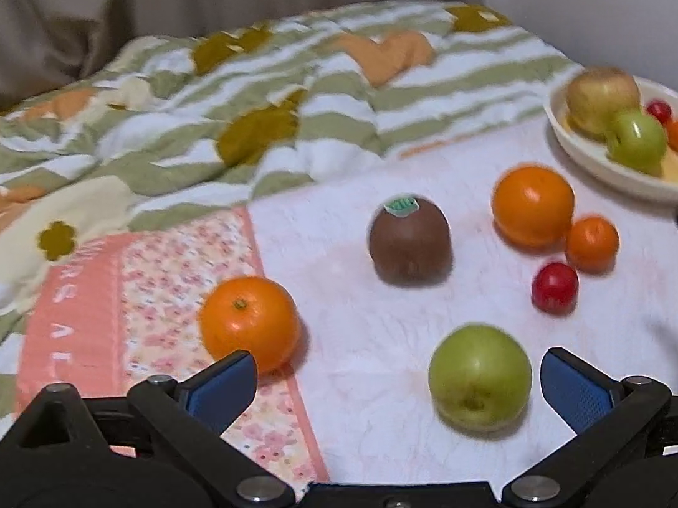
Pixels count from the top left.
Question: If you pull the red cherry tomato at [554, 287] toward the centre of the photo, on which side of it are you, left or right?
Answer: left

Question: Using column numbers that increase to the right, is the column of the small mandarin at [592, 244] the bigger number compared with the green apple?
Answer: yes

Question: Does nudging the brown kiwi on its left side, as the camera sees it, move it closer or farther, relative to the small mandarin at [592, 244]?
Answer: closer

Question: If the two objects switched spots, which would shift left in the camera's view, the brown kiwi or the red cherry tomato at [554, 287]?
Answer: the red cherry tomato

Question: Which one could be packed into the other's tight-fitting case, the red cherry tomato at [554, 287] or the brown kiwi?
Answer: the red cherry tomato

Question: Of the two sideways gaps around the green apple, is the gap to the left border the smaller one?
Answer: no

